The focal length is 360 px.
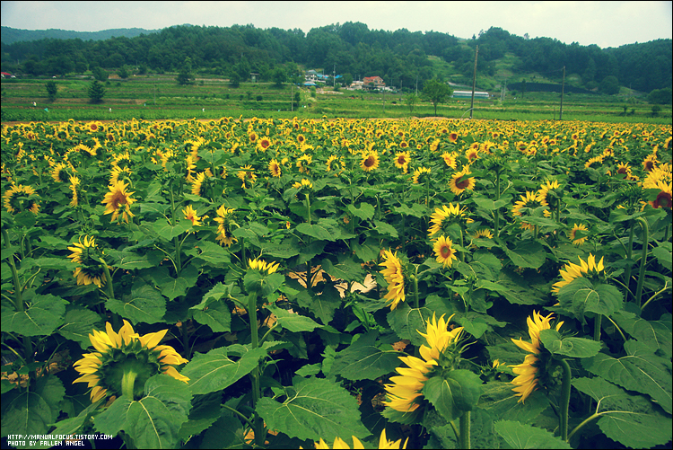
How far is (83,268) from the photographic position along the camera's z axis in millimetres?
2682

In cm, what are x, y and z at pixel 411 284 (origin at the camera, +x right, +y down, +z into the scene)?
(46, 37, 225)

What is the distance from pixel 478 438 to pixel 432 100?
6673 cm

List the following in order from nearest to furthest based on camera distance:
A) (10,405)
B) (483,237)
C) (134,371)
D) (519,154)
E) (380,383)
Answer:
(134,371) < (10,405) < (380,383) < (483,237) < (519,154)

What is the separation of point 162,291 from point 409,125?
58.4 ft

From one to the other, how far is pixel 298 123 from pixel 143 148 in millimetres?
7427

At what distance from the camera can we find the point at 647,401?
1623 millimetres

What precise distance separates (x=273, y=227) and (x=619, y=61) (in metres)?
76.3

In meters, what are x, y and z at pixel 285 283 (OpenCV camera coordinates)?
(-0.47, 0.55, 3.39)

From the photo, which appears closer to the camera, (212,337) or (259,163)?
(212,337)

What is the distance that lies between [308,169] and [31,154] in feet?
25.6

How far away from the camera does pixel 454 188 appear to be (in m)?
4.80

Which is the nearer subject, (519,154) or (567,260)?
(567,260)

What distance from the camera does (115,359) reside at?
1275 mm

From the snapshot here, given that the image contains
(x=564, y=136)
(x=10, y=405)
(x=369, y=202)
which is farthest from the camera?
(x=564, y=136)

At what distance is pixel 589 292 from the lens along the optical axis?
186cm

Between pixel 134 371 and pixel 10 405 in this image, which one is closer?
pixel 134 371

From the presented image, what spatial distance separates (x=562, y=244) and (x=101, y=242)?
4304mm

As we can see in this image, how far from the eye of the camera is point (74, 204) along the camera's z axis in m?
4.24

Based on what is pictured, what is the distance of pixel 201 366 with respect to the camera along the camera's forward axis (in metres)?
1.72

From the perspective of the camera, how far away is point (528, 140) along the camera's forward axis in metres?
12.6

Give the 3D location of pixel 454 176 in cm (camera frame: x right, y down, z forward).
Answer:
(165, -68, 507)

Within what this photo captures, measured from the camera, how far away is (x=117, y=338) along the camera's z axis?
4.45 ft
